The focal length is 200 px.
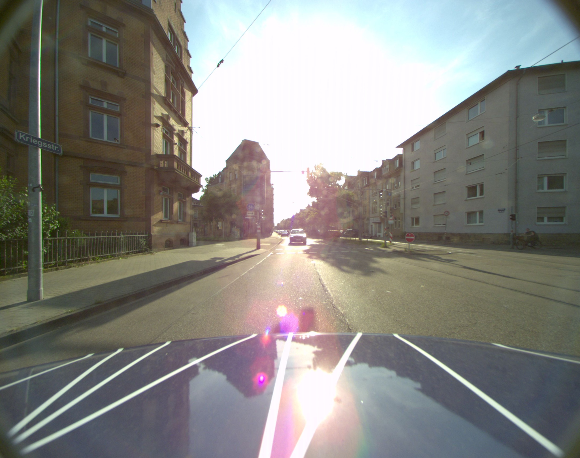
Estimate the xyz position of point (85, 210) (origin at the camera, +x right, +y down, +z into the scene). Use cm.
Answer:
(-961, -99, 953)

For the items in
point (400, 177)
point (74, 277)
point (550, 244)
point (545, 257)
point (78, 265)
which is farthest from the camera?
point (400, 177)

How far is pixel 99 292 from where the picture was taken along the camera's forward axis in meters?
4.95

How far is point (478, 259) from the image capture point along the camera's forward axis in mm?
10159

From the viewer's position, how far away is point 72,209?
927cm

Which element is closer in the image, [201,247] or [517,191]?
[201,247]

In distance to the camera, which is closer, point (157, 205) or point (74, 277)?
point (74, 277)

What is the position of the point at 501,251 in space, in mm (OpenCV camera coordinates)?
(14792, 1458, 14323)

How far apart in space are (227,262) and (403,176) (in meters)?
34.1

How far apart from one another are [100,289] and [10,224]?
2.73 m

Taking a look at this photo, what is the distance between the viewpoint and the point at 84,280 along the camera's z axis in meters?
5.92

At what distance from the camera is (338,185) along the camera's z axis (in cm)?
3193

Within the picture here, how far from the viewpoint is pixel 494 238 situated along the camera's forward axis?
19836mm

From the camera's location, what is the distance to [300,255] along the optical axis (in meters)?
12.4

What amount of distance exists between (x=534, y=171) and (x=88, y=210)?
107ft

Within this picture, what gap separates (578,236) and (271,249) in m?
26.1

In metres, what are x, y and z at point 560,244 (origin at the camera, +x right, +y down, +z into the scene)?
(23.44, 1.12, 17.71)

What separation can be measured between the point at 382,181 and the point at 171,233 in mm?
38547

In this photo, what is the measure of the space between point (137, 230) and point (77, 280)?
545 centimetres

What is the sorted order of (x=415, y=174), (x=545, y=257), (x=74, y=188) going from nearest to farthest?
(x=74, y=188) < (x=545, y=257) < (x=415, y=174)

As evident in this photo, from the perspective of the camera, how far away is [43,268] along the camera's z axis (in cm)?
599

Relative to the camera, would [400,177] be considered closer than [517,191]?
No

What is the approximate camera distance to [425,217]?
28814 mm
